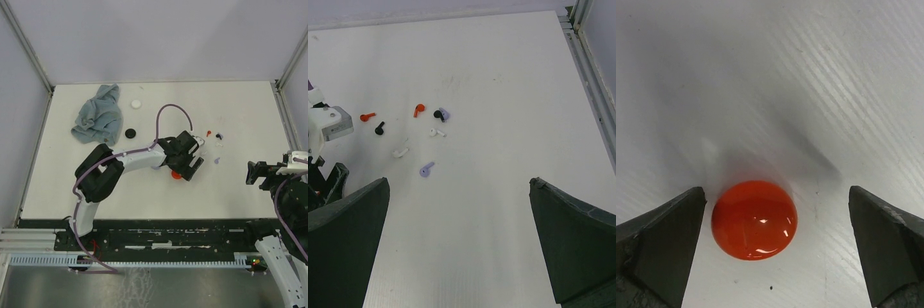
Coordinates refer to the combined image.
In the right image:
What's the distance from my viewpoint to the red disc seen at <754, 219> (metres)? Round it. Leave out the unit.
0.14

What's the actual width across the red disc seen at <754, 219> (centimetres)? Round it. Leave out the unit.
5

